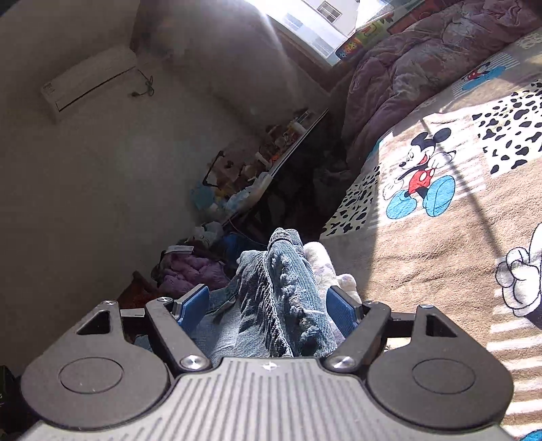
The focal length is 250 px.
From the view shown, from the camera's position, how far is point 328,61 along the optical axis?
124.2 centimetres

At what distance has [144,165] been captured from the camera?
1.44m

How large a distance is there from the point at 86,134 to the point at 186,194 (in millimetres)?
850

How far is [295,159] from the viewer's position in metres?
1.59

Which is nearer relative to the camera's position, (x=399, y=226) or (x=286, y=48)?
(x=399, y=226)

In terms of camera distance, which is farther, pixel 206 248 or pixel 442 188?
pixel 206 248

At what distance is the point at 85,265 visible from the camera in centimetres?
112.3

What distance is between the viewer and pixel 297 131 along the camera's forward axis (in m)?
1.41

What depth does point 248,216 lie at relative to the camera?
1.18 meters

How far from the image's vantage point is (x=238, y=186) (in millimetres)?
1531

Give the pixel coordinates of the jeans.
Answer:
(281, 288)

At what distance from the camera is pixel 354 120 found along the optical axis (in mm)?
1207

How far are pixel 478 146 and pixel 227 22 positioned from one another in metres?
1.71

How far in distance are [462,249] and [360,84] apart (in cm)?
111.7

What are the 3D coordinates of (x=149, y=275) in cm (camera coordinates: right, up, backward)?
(-65.8, -26.2, -128.5)

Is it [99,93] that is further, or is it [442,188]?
[99,93]

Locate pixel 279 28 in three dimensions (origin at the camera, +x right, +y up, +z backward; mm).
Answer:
(73, 1250, -1210)

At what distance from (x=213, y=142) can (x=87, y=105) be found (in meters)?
1.03
